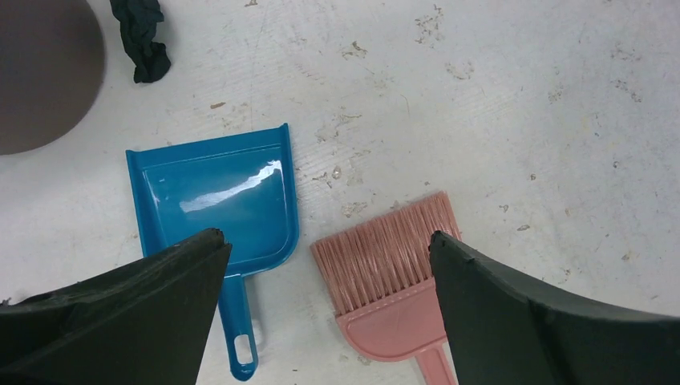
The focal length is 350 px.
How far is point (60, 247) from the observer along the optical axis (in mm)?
272

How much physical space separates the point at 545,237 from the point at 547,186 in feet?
0.144

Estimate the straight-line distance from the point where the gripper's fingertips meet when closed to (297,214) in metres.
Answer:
0.128

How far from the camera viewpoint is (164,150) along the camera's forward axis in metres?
0.279

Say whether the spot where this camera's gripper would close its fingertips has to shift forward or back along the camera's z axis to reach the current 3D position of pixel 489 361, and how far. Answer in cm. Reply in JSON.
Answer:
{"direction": "back", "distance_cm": 6.0}

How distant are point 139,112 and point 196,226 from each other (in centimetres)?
10.5

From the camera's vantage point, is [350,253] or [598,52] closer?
[350,253]

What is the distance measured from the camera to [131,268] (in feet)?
0.318

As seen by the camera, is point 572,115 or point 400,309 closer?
point 400,309

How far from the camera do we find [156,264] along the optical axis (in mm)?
100

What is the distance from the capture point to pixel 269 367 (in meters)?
0.277

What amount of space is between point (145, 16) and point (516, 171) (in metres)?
0.331

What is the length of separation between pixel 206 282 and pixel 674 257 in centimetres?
38.8

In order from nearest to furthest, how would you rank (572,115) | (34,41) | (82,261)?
1. (34,41)
2. (82,261)
3. (572,115)

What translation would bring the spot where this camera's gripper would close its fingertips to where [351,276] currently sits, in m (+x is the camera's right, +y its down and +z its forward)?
(0.016, 0.048, 0.133)

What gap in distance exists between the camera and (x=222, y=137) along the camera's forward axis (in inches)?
11.17

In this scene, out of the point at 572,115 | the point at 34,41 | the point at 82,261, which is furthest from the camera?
the point at 572,115

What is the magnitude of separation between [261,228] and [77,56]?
181 millimetres

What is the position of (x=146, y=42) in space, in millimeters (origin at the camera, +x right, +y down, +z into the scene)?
(-153, -123, 273)

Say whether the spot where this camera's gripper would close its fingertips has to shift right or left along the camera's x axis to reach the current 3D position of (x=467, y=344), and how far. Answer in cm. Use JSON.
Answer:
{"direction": "right", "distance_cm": 4.4}

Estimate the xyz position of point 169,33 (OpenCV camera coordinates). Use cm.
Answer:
(-14.0, -13.6, 28.5)

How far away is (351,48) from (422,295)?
0.215 m

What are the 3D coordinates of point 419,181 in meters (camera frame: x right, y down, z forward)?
(0.069, -0.013, 0.292)

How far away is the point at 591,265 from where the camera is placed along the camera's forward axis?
0.298 m

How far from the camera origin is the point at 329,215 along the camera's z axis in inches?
11.28

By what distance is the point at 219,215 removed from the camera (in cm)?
28.0

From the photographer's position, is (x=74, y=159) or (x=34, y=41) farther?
(x=74, y=159)
